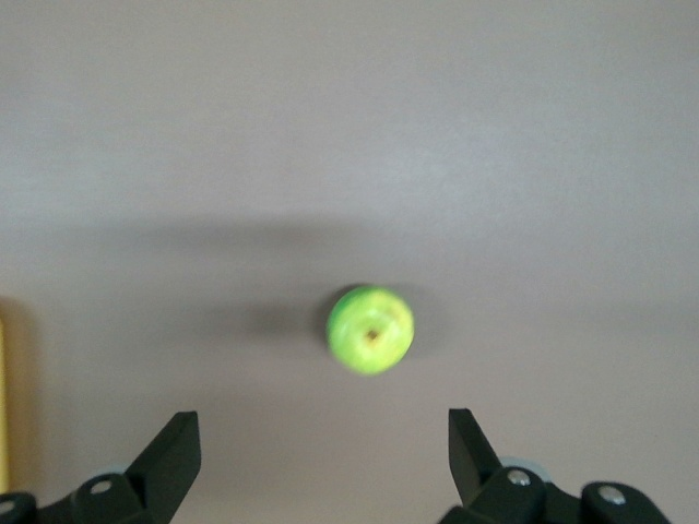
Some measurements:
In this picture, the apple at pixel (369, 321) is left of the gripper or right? Right!
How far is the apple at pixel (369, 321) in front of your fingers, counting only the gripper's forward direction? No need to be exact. Close to 22 cm.
